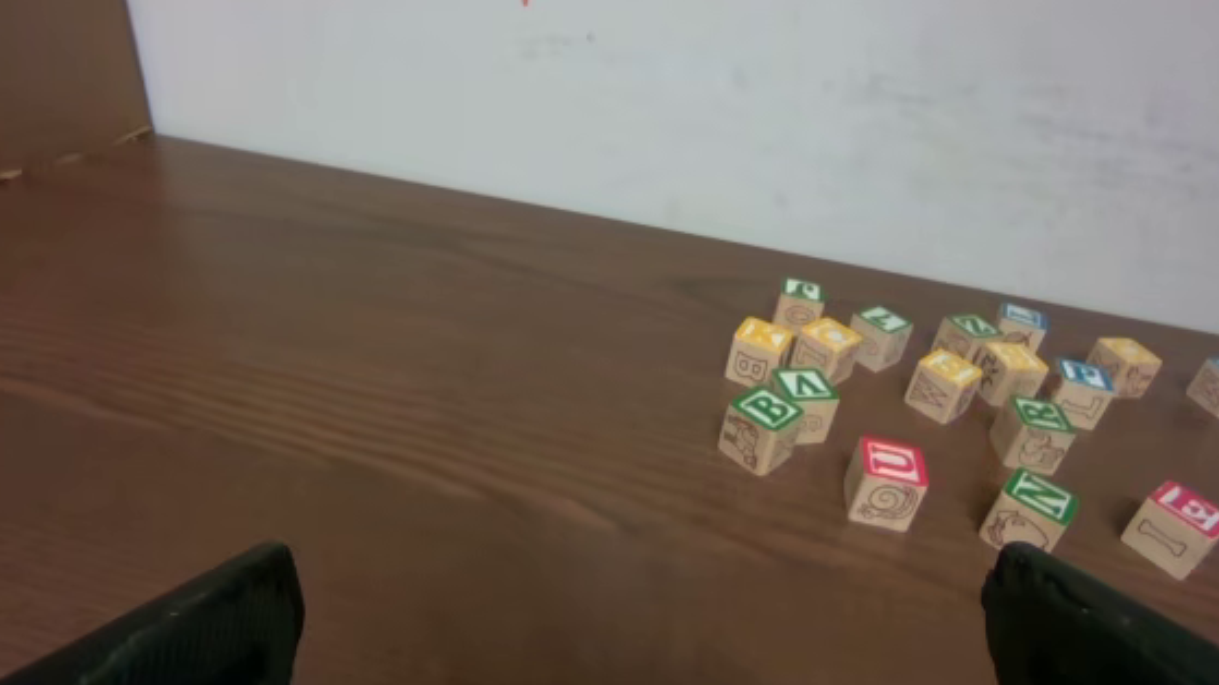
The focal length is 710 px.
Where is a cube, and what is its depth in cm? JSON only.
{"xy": [1036, 507], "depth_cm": 32.7}
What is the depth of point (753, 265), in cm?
58.4
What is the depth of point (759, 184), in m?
0.594
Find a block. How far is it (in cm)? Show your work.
Location: (1178, 526)
Endpoints: (1154, 563), (1199, 496)
Apparent size = √((1199 - 1154)² + (563 - 496)²) = 81 px
Physical size ≈ 4.0 cm
Depth = focal length · physical size / apparent size = 710 · 4.0 / 81 = 35.1 cm
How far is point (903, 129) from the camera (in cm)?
55.4
